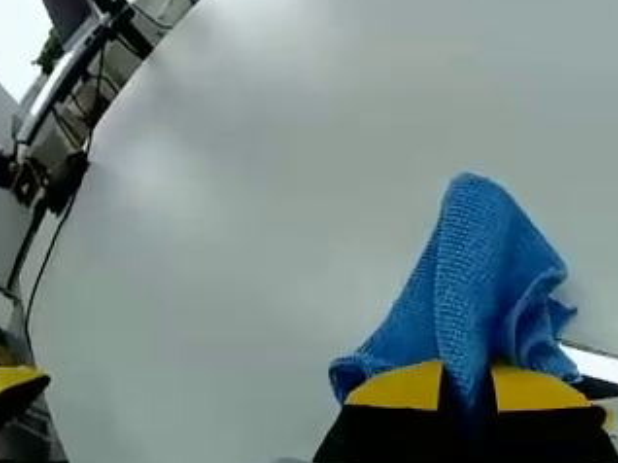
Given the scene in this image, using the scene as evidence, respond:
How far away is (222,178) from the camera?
29.1 cm

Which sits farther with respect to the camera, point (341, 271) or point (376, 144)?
point (376, 144)

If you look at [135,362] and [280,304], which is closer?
[280,304]

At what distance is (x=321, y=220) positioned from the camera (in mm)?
215

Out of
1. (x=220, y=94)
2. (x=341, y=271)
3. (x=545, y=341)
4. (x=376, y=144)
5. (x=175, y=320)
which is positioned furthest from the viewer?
(x=220, y=94)

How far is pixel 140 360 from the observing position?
0.843 feet

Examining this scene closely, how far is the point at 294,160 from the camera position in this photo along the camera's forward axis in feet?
0.827

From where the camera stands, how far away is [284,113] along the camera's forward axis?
0.936 ft

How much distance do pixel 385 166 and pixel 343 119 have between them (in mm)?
55

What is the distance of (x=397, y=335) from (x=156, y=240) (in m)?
0.241

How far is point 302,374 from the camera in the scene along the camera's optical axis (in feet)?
0.591

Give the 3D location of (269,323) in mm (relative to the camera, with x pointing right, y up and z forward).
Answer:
(-22, -46, 204)

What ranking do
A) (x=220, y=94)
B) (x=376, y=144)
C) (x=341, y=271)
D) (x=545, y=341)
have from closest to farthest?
(x=545, y=341) < (x=341, y=271) < (x=376, y=144) < (x=220, y=94)

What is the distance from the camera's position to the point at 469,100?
19.6 centimetres

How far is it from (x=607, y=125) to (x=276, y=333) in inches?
7.32

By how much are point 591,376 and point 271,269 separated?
162 mm

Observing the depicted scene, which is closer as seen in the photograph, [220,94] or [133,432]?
[133,432]

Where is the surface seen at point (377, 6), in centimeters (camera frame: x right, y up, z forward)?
(4.7, 18.3, 29.6)

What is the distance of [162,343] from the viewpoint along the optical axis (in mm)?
250

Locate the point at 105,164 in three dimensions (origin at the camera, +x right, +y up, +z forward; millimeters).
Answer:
(-272, 74, 484)

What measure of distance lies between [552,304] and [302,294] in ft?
0.387

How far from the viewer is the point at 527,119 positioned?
16.9 centimetres
